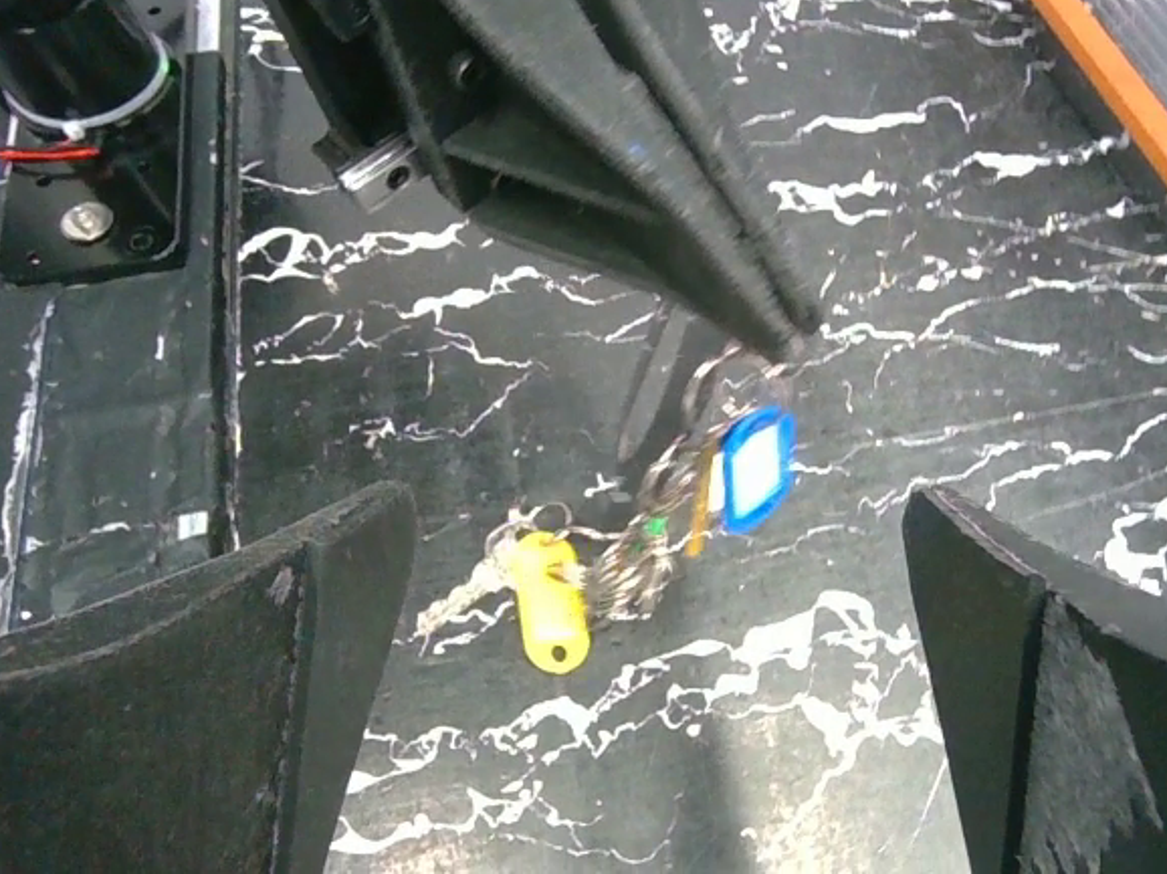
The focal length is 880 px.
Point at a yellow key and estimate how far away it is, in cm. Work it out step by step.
Location: (548, 600)
Opposite edges: (539, 534), (561, 674)
Size in the image = √((561 − 539)² + (674 − 534)²) = 142 px
Actual size ≈ 4.8 cm
Distance = focal length × actual size / size in the image = 880 × 4.8 / 142 = 29.7 cm
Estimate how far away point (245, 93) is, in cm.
40.3
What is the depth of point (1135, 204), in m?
0.40
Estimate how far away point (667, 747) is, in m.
0.28
